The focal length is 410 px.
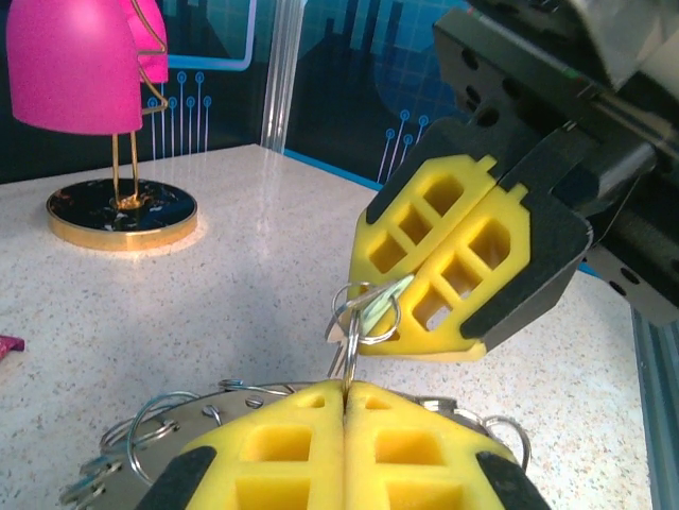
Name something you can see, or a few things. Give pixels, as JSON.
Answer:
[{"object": "dark ring plate", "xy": [150, 458]}]

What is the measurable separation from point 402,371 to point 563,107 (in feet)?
0.926

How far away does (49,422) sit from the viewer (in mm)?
248

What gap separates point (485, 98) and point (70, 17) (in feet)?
0.899

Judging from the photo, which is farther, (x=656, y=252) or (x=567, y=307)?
(x=567, y=307)

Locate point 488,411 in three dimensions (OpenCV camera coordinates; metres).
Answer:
(0.118, 0.124, 0.325)

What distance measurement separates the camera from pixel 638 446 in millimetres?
321

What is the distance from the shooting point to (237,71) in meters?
0.750

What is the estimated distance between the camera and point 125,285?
0.375 m

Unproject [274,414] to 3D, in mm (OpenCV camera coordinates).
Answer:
(-12, 29, 75)

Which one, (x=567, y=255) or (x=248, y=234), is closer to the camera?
(x=567, y=255)

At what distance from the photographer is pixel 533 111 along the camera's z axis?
4.23 inches

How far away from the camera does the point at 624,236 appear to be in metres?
0.118

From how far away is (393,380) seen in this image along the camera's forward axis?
33.5cm

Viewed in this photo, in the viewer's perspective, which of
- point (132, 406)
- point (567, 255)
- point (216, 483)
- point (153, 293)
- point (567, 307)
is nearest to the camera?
point (216, 483)

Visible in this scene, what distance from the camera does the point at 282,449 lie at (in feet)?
0.240

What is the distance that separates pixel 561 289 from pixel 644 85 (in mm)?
53

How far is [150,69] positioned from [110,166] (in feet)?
0.686
